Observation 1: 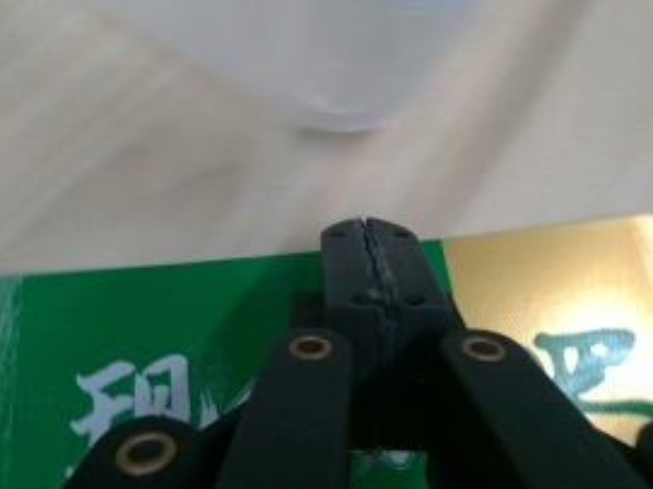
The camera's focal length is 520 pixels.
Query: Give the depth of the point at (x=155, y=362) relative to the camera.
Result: Approximately 8.7 cm.
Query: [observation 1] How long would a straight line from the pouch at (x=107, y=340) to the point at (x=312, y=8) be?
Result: Approximately 10.2 cm.
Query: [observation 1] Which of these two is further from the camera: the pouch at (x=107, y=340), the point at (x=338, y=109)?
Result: The point at (x=338, y=109).
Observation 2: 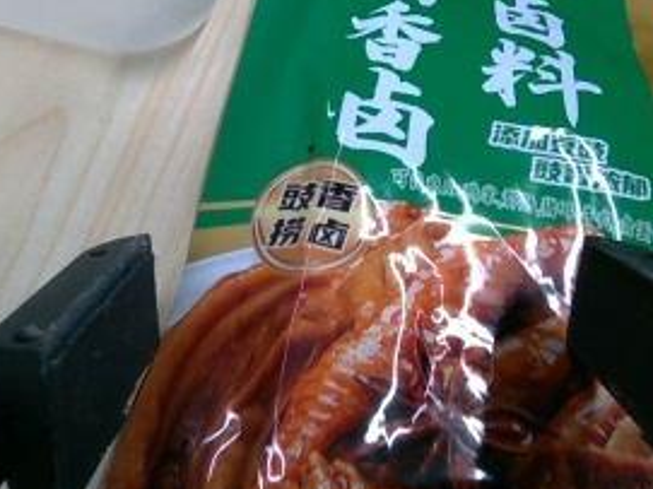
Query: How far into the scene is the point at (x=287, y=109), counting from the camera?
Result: Approximately 12.2 cm.
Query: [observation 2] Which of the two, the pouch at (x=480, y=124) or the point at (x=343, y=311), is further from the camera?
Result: The pouch at (x=480, y=124).
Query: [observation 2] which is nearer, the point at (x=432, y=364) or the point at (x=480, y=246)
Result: The point at (x=432, y=364).
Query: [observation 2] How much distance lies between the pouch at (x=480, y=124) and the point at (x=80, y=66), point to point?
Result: Approximately 9.9 cm.
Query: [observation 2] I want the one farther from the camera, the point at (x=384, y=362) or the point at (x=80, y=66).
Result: The point at (x=80, y=66).
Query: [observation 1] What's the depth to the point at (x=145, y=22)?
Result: Approximately 13.3 cm.
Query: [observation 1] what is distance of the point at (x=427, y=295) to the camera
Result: Approximately 8.0 cm.
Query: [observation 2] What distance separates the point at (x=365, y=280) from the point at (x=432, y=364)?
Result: Approximately 1.8 cm.
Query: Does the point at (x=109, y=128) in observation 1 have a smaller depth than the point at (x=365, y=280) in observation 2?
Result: No.
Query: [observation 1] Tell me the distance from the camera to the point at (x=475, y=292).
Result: Approximately 9.7 cm.
